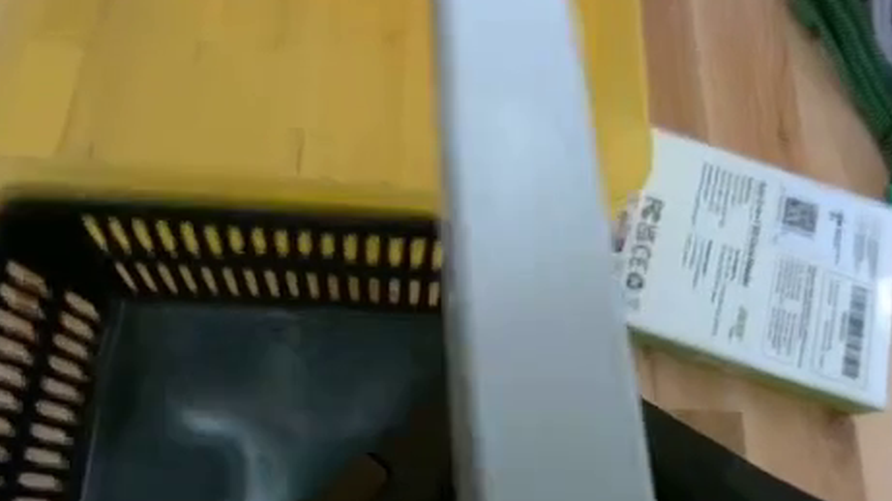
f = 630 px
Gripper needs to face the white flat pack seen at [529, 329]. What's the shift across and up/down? 0.4 centimeters left, 2.9 centimeters up.
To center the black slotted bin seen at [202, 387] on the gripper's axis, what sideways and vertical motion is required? 10.4 centimeters left, 4.7 centimeters down.
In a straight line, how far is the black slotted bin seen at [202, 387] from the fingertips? Approximately 14.7 centimeters.
